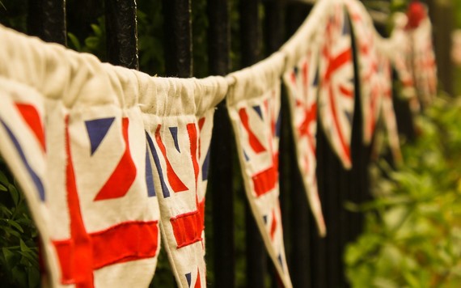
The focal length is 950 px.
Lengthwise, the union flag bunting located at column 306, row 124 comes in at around 0.240 m.
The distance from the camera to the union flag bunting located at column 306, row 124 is 1.234 m.
